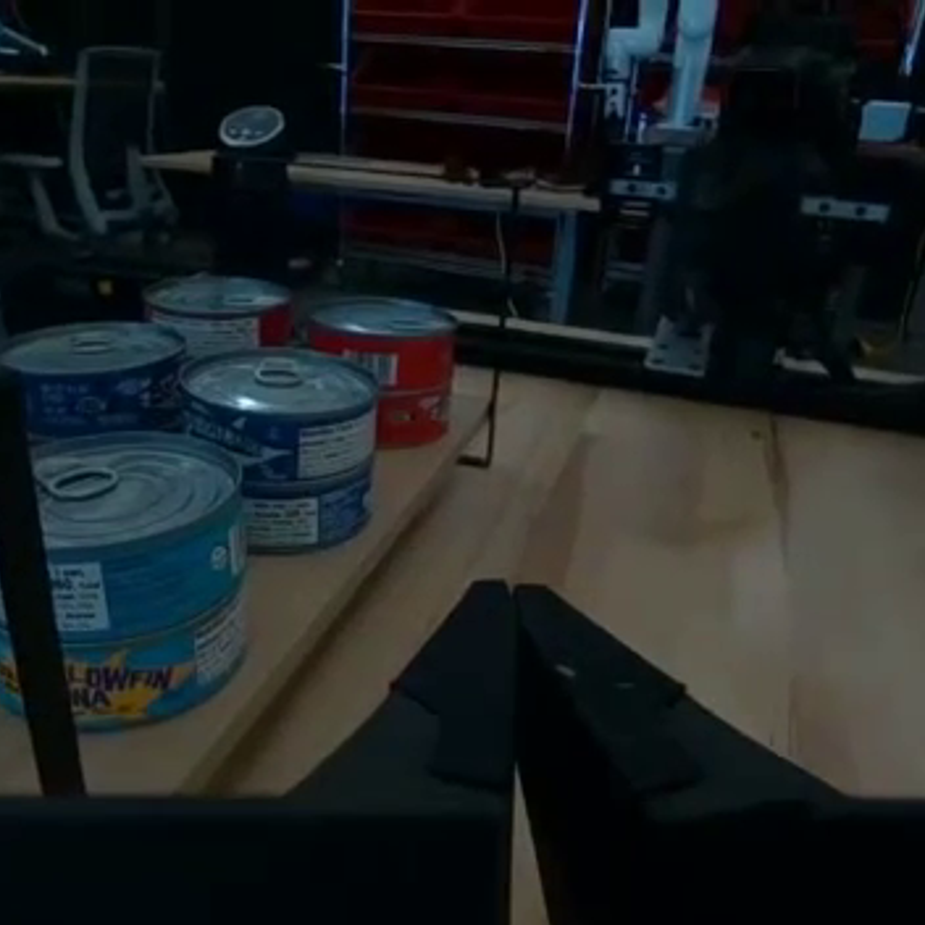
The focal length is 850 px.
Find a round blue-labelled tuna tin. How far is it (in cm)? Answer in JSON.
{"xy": [101, 366], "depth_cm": 36.8}
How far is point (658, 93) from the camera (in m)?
2.571
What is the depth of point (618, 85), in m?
2.610
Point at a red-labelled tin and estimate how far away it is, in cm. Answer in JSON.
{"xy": [384, 332], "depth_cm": 44.5}
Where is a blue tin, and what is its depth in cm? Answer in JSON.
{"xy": [279, 403], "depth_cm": 34.2}
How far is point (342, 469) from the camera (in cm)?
35.8
